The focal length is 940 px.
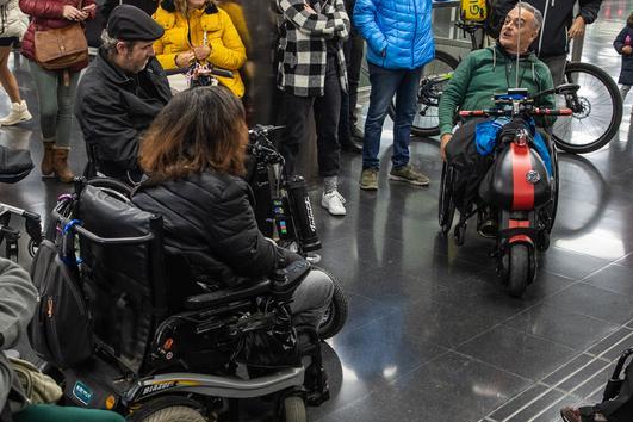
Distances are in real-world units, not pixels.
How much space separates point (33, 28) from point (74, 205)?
378 cm

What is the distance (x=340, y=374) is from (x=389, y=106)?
9.95ft

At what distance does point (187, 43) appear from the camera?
586 centimetres

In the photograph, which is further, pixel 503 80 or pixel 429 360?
pixel 503 80

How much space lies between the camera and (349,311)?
464 centimetres

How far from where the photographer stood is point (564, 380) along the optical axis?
406 centimetres

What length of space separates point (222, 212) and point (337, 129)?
3.81m

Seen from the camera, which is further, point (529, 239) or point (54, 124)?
point (54, 124)

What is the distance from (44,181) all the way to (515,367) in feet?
12.3

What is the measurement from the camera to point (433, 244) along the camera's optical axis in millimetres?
5626

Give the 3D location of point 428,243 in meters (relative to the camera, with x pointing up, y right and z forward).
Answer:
(-0.20, 0.66, 5.64)

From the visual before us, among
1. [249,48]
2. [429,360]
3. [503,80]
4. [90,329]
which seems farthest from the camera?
[249,48]

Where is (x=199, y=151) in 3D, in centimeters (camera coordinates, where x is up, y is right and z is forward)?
(19, -39, 306)

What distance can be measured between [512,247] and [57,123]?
11.1ft

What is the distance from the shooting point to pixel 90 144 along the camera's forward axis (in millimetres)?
4706

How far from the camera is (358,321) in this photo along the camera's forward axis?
454 centimetres

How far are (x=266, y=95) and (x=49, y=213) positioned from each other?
66.7 inches

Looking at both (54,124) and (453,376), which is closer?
(453,376)

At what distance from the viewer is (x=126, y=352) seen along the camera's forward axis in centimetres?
302

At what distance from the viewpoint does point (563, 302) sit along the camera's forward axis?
4.91m

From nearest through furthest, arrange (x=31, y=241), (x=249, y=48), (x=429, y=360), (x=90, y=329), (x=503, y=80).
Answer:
(x=90, y=329), (x=31, y=241), (x=429, y=360), (x=503, y=80), (x=249, y=48)

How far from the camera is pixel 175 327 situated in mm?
3029

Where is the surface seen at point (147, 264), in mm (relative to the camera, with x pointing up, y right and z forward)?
(-162, -516, 2817)
